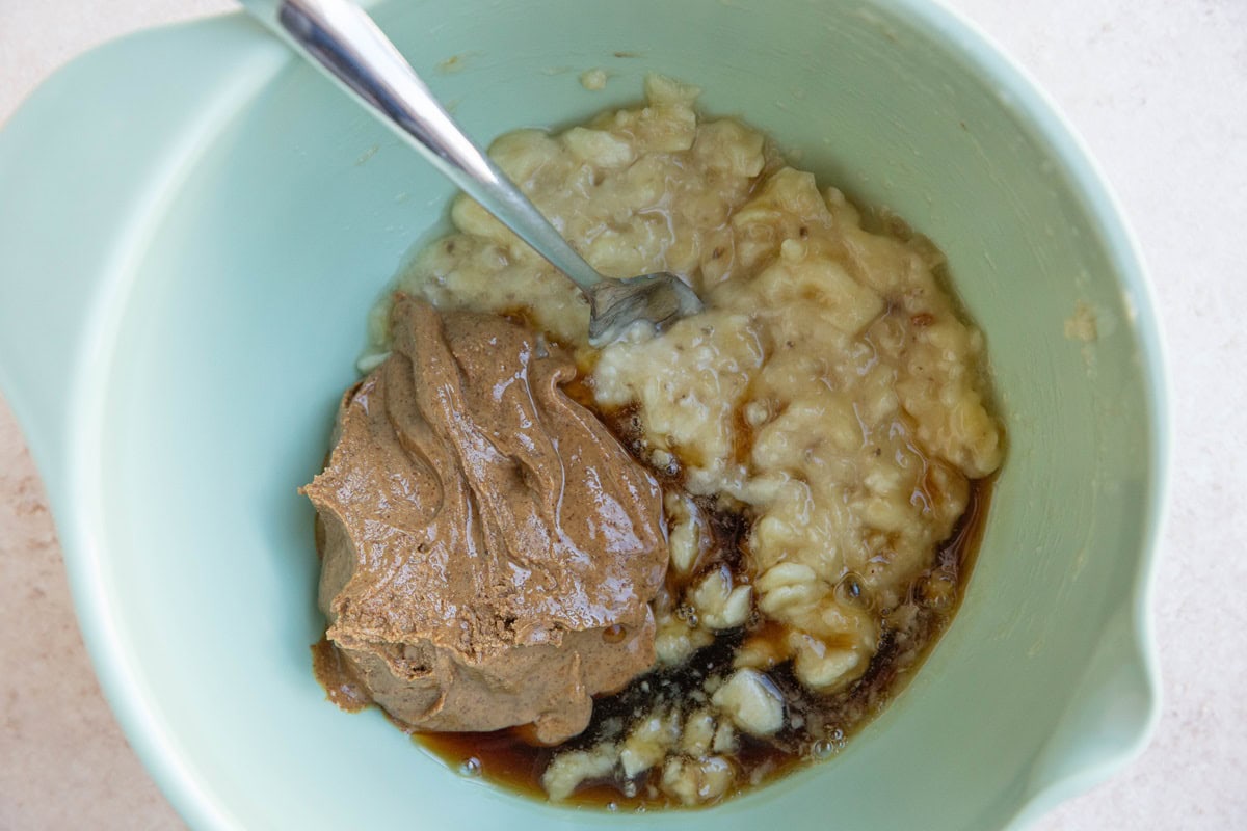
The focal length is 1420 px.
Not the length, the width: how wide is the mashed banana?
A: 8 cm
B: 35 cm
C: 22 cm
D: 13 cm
D
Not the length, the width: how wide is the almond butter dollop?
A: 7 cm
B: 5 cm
A
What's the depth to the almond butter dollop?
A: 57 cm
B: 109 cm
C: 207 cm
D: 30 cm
D
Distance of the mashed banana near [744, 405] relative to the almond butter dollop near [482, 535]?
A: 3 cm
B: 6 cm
B
